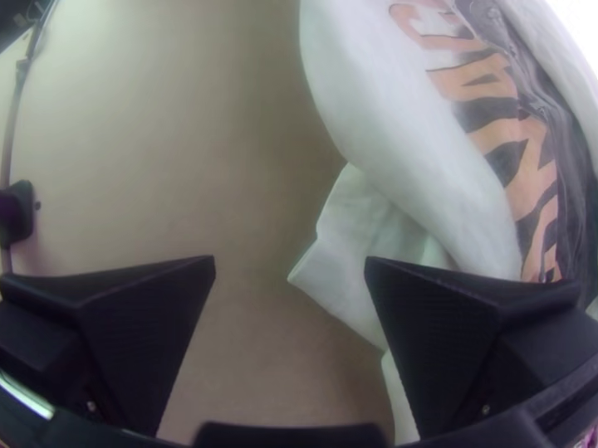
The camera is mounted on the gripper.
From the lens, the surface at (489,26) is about 17.5 centimeters away.
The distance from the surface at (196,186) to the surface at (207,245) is 3.4 centimeters.
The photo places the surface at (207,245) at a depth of 14.9 centimeters.
